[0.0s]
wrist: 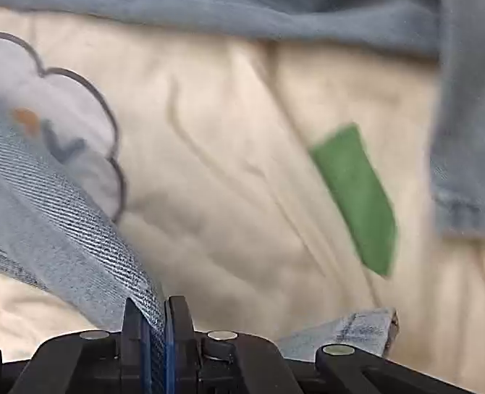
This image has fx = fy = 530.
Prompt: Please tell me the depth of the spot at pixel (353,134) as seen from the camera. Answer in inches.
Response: 11.5

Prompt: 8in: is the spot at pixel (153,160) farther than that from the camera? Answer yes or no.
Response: yes

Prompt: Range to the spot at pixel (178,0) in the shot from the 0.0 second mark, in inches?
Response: 11.5

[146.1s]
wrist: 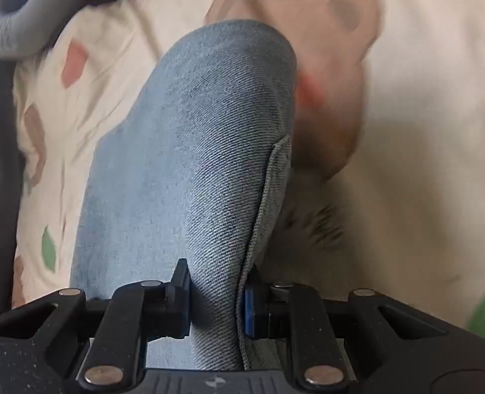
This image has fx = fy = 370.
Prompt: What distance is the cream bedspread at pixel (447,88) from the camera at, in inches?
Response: 7.1

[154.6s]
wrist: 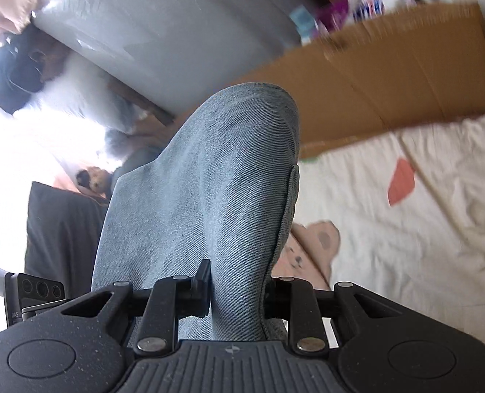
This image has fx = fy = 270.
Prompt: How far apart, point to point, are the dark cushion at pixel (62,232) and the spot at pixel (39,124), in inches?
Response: 15.8

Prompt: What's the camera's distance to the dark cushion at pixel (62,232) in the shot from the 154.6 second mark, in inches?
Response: 29.3

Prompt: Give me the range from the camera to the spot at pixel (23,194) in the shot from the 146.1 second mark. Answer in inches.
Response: 26.5

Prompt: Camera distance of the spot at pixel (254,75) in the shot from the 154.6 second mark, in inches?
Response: 19.0

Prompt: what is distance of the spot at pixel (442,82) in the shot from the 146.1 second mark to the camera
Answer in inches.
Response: 7.2

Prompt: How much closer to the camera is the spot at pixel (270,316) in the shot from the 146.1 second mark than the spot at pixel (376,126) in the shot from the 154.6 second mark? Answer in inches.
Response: 14.1

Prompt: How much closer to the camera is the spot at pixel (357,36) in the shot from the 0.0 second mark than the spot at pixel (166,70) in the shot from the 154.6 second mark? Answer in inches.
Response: 12.9

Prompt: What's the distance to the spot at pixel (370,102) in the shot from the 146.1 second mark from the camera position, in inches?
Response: 8.5

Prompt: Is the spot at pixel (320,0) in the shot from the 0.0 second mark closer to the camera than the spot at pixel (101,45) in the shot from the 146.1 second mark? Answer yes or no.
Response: yes

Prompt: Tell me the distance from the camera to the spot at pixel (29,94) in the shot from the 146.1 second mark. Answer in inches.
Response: 23.4

